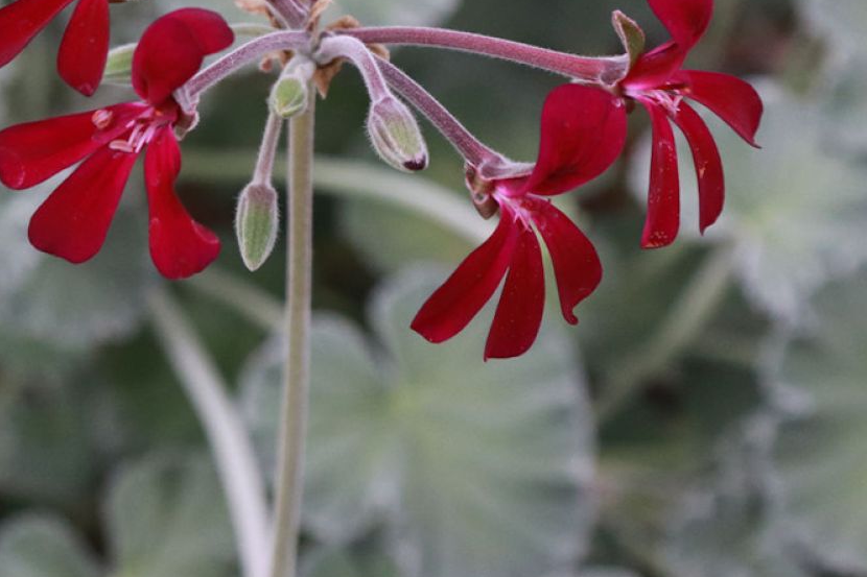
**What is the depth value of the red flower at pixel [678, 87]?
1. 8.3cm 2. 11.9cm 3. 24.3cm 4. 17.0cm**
4

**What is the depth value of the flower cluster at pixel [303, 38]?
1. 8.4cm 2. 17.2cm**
2

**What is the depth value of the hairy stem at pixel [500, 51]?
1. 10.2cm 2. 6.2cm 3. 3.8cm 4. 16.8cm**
4

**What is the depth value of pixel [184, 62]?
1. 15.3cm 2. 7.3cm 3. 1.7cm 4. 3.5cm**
1

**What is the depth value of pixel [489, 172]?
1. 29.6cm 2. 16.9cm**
2

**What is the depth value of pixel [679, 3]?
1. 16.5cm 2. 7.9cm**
1

